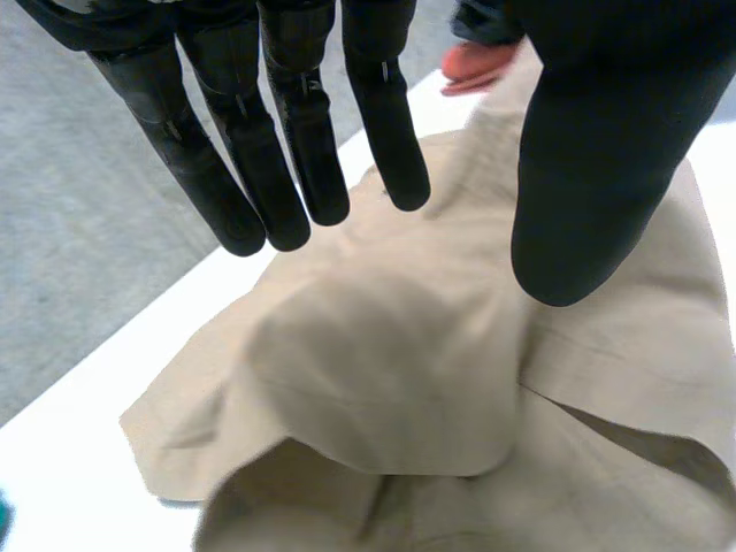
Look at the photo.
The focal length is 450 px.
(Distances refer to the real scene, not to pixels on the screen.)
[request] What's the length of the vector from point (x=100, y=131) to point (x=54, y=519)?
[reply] 50.0 centimetres
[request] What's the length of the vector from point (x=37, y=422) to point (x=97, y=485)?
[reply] 24.0 centimetres
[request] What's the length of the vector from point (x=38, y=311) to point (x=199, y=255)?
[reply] 23.2 centimetres
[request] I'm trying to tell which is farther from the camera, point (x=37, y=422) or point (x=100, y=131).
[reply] Point (x=100, y=131)
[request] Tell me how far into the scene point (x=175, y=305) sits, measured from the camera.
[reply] 64.8 centimetres
